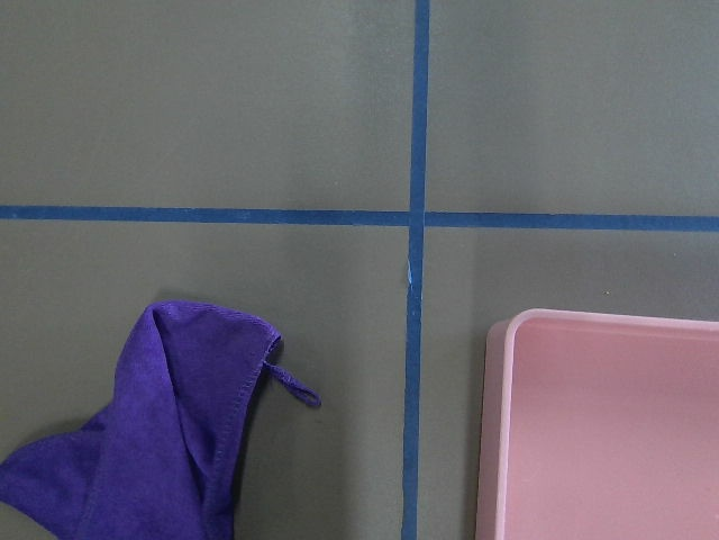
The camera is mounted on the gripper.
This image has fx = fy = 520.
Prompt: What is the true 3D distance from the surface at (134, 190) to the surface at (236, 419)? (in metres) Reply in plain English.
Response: The distance from the surface at (134, 190) to the surface at (236, 419) is 0.176 metres.

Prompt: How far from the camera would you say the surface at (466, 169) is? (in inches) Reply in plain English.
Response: From where the picture was taken, the surface at (466, 169) is about 14.0 inches away.

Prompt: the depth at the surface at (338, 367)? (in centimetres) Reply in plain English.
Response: The depth of the surface at (338, 367) is 35.4 centimetres.

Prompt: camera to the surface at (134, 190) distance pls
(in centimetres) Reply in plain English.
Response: The depth of the surface at (134, 190) is 37.0 centimetres.

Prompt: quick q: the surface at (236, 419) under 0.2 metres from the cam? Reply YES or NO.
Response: NO

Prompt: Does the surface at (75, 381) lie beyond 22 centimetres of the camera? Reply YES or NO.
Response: YES

